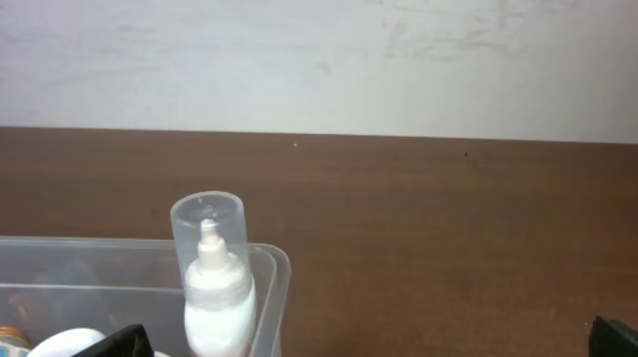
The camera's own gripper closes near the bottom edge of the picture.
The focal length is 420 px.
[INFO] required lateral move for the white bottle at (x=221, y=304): left
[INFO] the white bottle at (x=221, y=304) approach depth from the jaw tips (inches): 3
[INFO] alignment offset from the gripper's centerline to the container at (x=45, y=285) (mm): 188 to the left; 84 down
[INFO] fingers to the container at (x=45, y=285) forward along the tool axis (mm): 133
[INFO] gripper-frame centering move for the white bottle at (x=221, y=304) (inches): 2 to the left; 2 down
